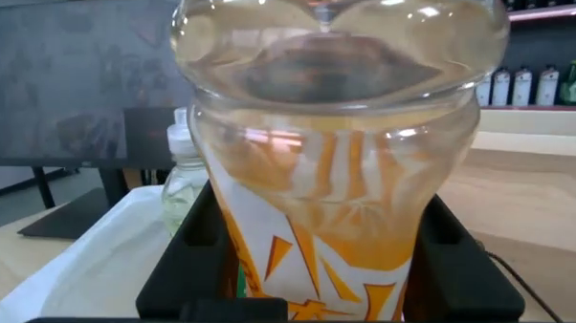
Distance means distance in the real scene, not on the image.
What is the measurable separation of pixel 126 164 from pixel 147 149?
5.0cm

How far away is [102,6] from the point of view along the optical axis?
19.62 inches

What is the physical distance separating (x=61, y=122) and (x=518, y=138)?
0.666m

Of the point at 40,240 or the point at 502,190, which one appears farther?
the point at 40,240

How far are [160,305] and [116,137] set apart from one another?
0.536m

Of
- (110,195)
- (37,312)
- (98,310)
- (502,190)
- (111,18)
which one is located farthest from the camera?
(110,195)

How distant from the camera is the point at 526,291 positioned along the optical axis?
33.7 centimetres

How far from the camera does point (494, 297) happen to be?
65 millimetres

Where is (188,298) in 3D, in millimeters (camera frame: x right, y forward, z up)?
(-21, 65, -29)

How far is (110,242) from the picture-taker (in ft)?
0.887

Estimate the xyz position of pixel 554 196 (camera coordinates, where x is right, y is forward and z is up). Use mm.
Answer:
(337, 392, -44)

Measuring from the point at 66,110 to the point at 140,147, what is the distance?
0.154 metres

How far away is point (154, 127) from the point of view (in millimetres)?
509

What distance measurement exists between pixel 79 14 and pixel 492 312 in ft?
2.117

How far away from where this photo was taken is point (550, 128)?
1.015 ft

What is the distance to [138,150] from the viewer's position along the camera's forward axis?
0.521m

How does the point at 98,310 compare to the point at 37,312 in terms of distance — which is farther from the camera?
the point at 98,310

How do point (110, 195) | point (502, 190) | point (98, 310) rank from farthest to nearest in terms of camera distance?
point (110, 195), point (502, 190), point (98, 310)

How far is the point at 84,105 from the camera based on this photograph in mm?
531

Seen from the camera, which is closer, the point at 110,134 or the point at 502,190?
the point at 502,190

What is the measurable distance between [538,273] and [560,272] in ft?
0.082

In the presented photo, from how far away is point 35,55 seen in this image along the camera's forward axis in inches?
21.25

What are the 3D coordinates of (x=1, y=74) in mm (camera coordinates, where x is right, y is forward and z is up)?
(-514, 562, 157)
